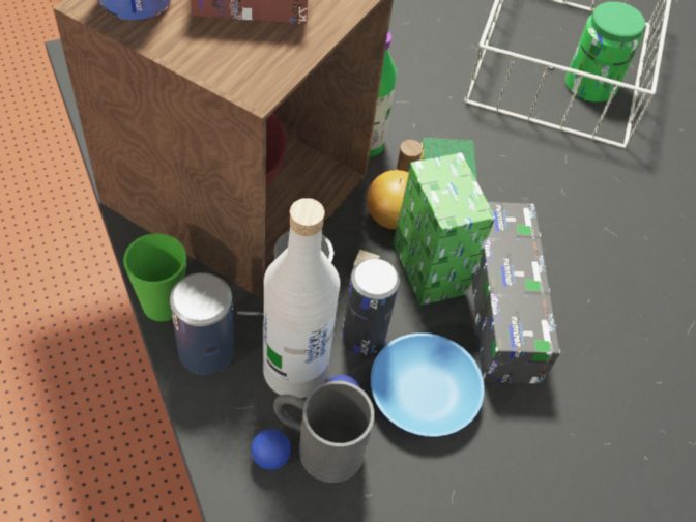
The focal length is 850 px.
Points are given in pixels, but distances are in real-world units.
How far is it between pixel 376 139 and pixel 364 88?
0.132m

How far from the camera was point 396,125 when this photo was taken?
1.251 metres

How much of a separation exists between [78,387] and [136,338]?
0.151 m

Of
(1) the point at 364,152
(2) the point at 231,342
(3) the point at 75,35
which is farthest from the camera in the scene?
(1) the point at 364,152

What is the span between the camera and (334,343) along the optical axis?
1.034m

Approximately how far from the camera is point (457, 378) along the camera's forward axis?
1013 millimetres

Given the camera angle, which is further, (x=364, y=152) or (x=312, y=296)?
(x=364, y=152)

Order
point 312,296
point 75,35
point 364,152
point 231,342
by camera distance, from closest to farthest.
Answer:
point 312,296, point 75,35, point 231,342, point 364,152

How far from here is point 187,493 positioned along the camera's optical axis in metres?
1.549

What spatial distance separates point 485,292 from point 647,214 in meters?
0.317

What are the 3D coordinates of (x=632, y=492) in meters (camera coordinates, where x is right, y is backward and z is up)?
(0.315, -0.958, -0.257)

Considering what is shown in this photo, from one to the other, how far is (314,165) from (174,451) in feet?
2.280

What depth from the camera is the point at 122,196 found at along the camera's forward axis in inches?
42.37

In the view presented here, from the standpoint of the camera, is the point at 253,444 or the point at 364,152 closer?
the point at 253,444

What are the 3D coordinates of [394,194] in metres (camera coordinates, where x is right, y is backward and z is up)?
(0.058, -1.088, 0.085)

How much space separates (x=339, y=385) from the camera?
0.895m

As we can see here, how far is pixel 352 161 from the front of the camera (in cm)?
117.5

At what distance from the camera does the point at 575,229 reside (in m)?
1.167

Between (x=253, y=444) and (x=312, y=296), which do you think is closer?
(x=312, y=296)

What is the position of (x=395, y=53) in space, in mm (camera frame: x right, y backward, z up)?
(74, -1341, 325)

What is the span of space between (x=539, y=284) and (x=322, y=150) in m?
0.365

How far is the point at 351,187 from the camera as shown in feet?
3.833

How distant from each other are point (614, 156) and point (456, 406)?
0.487 metres
